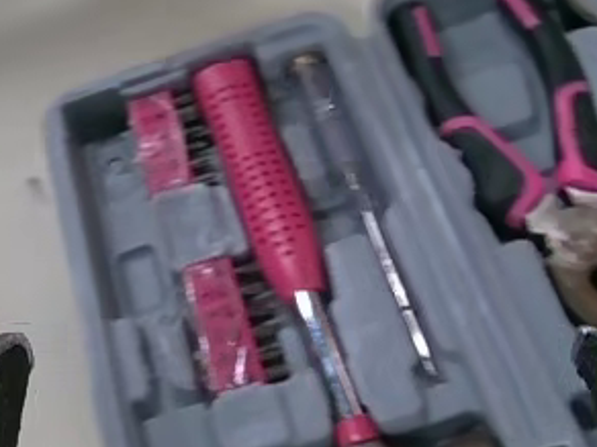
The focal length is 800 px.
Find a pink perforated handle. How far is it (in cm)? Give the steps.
Location: (227, 92)
Opposite edges: (232, 191), (293, 168)
Apparent size = √((293 − 232)² + (191 − 168)²) = 65 px
Real size ≈ 2.3 cm
Distance from the camera = focal length × real size ÷ apparent size = 800 × 2.3 ÷ 65 = 28.3 cm
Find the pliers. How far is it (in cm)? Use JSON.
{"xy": [565, 209], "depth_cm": 25.8}
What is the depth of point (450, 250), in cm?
25.8
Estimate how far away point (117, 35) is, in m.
0.339
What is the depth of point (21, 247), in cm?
30.2
